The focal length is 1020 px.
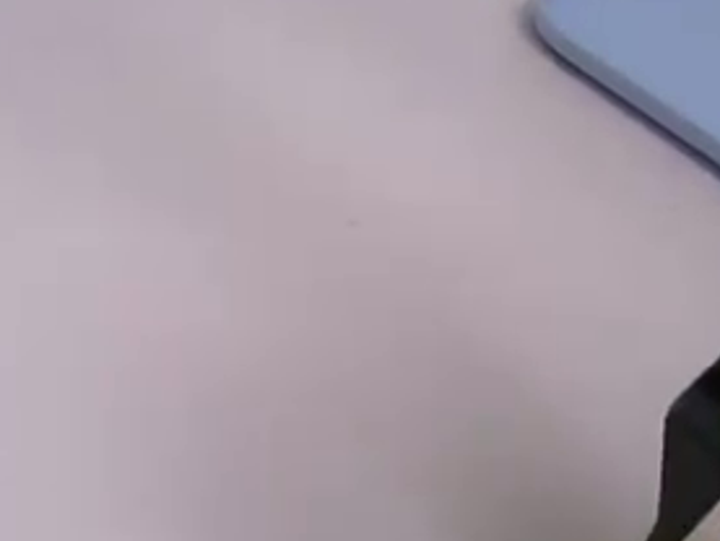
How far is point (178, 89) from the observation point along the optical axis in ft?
1.240

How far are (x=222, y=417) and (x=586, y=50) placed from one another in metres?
0.292

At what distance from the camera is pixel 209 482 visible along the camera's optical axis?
27.1 cm

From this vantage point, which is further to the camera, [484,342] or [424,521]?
[484,342]

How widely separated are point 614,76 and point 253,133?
20.0 centimetres

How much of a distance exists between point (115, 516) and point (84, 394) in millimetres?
38

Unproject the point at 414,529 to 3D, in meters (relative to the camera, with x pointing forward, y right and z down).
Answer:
(0.287, 0.015, 0.074)

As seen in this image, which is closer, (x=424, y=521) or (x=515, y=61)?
(x=424, y=521)

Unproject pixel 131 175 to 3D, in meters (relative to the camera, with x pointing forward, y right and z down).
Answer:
(0.338, -0.077, -0.031)

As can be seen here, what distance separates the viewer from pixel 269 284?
329mm

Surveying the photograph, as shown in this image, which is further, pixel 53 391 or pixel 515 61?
pixel 515 61

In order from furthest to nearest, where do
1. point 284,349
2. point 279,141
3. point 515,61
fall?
point 515,61
point 279,141
point 284,349

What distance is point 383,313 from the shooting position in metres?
0.340

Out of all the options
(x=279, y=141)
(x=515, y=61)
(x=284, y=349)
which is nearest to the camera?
(x=284, y=349)

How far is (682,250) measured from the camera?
17.07 inches

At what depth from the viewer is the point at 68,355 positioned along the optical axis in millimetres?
281

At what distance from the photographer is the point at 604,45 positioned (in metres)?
0.520

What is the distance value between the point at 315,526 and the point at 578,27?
0.333 meters

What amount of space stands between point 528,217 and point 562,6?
6.68 inches

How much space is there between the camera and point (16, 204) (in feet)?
1.020

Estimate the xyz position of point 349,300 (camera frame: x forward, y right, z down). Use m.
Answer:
(0.339, -0.004, 0.010)

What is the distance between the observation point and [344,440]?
0.298 m

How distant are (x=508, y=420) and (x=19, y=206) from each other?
169 millimetres
